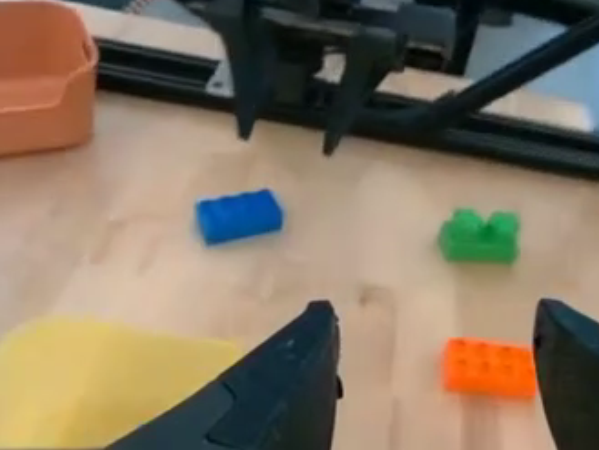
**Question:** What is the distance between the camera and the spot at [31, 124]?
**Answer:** The depth is 20.2 in.

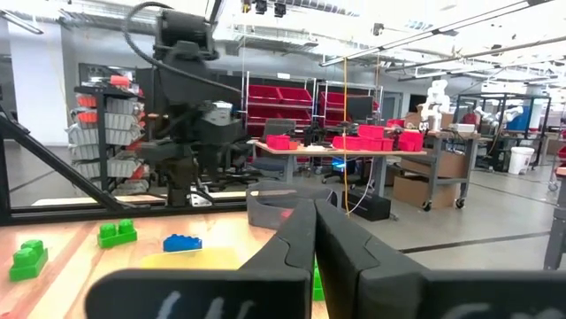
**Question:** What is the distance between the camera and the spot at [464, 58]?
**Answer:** The depth is 200.4 in.

